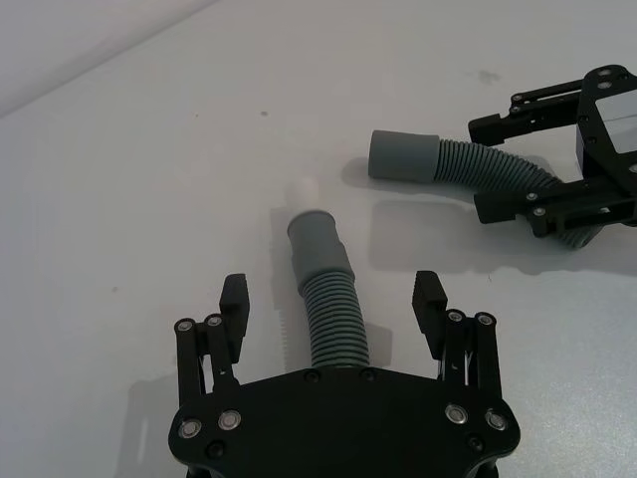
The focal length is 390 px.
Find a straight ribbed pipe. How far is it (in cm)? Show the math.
Location: (323, 289)
Edge pixels: (301, 295), (355, 284)
Size in pixels = √((355 - 301)² + (295 - 284)²) = 55 px
Physical size ≈ 2.2 cm
Depth = focal length × physical size / size in pixels = 390 × 2.2 / 55 = 15.6 cm
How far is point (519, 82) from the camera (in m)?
0.281
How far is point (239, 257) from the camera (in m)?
0.174
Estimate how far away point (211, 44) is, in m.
0.295
